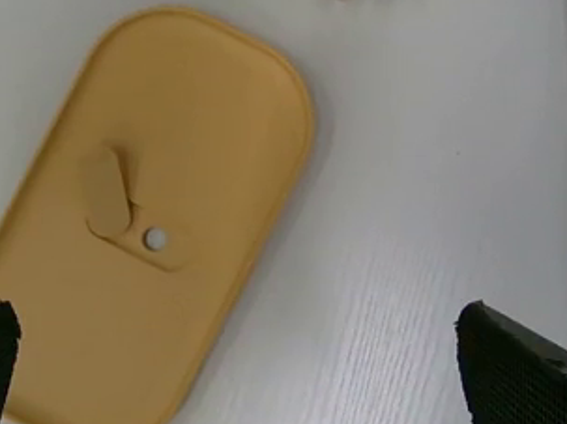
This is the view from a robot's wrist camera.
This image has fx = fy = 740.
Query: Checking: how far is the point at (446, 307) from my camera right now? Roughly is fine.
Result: around 31 cm
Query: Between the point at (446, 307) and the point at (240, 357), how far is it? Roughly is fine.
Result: around 9 cm
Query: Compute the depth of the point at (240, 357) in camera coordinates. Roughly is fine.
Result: around 31 cm
